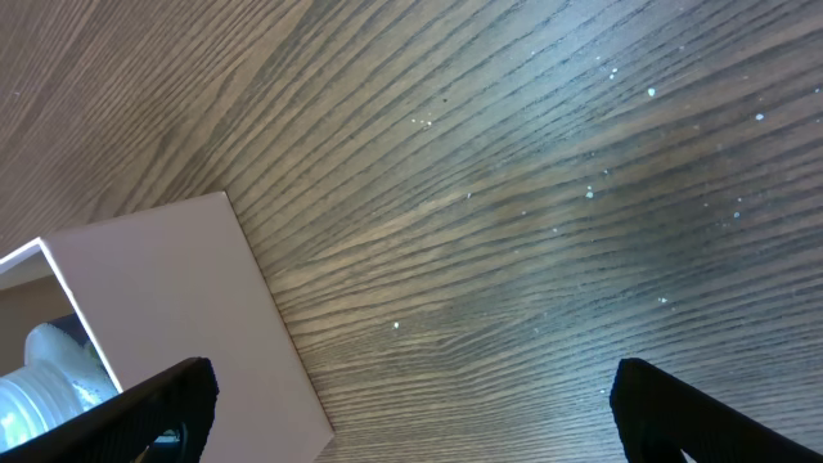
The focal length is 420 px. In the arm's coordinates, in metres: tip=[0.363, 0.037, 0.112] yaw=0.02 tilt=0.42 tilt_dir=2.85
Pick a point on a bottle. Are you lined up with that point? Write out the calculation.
Bottle: at (61, 385)
Spot straight below the gripper: (507, 233)
Offset right in the picture: about -0.186 m
Offset up in the picture: about -0.070 m
Picture right, in the arm's axes = (cos(yaw), sin(yaw)) = (cos(0.02), sin(0.02)) = (1.000, 0.020)
Picture up, in the arm's axes = (-sin(yaw), cos(yaw)) = (-0.020, 1.000)
Move = offset right * picture right + offset up * picture up = -0.186 * (1.000, 0.020) + (-0.070) * (-0.020, 1.000) = (-0.185, -0.074) m
Target = tip + move = (0.363, 0.037) + (-0.185, -0.074) = (0.178, -0.037) m
Distance to move = sqrt((-0.185)^2 + (-0.074)^2) = 0.199 m
Lined up (within 0.02 m)? 0.199 >= 0.02, so no
